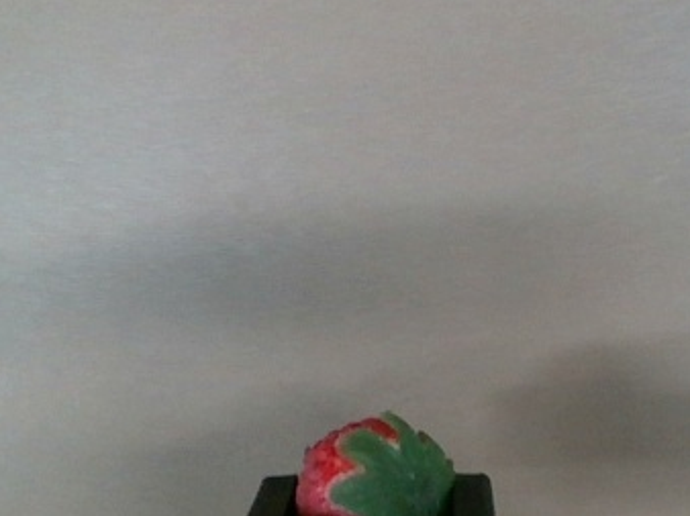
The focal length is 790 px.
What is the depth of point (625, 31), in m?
0.199
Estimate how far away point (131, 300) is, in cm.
23.4
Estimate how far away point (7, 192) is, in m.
0.239
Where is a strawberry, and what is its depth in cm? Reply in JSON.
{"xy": [374, 482], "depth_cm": 13.6}
